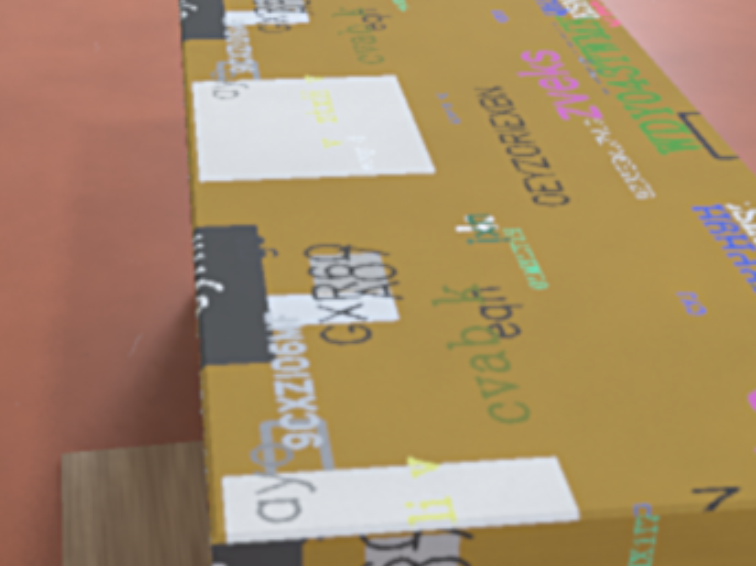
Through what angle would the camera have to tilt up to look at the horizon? 28 degrees
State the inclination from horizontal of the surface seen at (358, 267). 0 degrees
